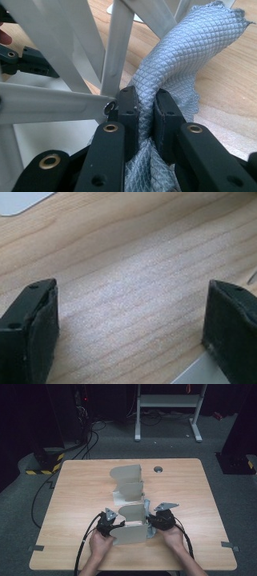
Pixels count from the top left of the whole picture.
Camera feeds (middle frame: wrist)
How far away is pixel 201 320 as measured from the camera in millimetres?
115

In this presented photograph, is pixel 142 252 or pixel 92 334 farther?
pixel 142 252

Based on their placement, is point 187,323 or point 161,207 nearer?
point 187,323

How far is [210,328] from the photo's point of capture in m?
0.097

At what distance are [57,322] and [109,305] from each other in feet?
0.080

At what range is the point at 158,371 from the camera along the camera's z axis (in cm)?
10.3

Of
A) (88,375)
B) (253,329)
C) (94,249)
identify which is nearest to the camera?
(253,329)

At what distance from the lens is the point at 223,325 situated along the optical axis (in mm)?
85

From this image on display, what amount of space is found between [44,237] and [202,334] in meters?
0.081

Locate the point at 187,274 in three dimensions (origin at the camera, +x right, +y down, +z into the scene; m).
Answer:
(0.025, -0.006, 0.125)

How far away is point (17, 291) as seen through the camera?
0.114 metres

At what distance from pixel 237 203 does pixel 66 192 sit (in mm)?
87

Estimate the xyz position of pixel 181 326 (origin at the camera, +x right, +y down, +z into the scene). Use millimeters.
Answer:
(20, 15, 113)

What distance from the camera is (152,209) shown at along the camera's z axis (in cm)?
14.3

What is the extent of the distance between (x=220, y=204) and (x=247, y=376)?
10.0 centimetres

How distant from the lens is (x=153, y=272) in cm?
12.4

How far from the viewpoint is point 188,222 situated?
0.140m

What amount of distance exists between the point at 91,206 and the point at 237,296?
0.087 m

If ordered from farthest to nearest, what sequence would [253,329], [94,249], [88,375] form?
[94,249]
[88,375]
[253,329]

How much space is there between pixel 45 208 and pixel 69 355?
76 millimetres

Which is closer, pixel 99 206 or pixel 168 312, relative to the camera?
pixel 168 312

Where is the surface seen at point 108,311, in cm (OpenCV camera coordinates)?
(-0.8, 0.9, 11.4)

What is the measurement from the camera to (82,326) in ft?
0.359
